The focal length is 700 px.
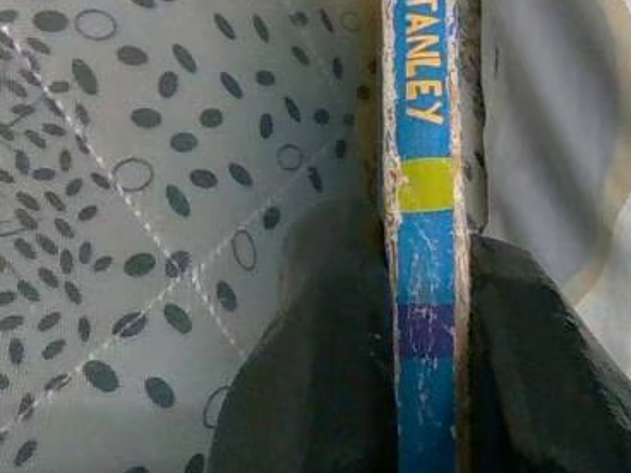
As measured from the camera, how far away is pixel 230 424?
0.06m

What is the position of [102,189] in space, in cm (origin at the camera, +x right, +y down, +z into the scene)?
(-4.5, -1.0, 15.1)

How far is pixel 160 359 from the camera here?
152 mm

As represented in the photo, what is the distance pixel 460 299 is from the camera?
0.228 ft

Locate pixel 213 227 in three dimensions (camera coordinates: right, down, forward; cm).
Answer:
(-2.4, -0.2, 16.9)

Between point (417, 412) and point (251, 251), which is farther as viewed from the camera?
point (251, 251)

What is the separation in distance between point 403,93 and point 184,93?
0.10 metres

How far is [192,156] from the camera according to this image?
16.9cm

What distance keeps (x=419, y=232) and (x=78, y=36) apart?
4.40 inches

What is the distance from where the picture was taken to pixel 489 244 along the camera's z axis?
8.1 centimetres

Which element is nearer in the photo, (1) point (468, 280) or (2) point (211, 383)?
(1) point (468, 280)

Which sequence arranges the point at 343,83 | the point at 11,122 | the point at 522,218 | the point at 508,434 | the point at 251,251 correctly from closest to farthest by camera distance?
the point at 508,434, the point at 11,122, the point at 251,251, the point at 343,83, the point at 522,218

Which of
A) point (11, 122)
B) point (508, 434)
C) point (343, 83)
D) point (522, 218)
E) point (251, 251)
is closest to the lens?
point (508, 434)

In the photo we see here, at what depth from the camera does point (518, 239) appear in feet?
0.86

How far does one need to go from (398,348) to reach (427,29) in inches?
1.54

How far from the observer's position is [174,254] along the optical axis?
160 mm

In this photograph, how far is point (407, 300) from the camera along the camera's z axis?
0.07 meters

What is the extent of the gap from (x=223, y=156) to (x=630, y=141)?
14.0cm

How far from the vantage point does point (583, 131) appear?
0.809ft

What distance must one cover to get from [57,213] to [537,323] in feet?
0.35

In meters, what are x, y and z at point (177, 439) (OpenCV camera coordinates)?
(-0.029, 0.043, 0.150)

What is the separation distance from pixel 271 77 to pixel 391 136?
0.397 feet
